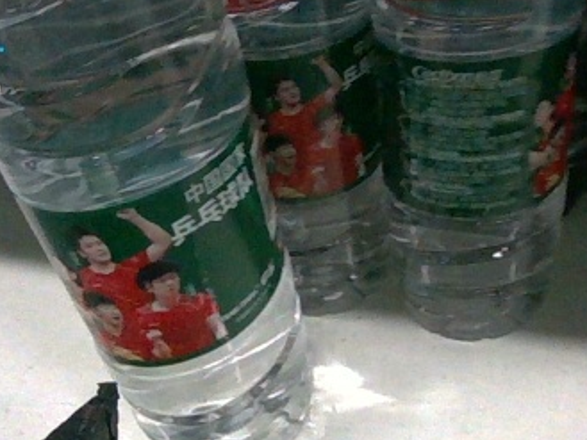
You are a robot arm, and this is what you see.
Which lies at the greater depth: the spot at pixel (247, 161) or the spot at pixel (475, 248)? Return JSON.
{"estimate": "spot at pixel (475, 248)"}
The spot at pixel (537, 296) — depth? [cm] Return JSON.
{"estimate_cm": 26}
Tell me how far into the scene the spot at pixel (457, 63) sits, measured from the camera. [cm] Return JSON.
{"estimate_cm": 19}
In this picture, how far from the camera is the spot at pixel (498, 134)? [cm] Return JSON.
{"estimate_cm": 20}
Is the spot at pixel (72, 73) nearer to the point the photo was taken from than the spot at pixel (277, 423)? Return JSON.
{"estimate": true}
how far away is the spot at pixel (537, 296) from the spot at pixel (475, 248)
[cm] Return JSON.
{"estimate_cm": 5}
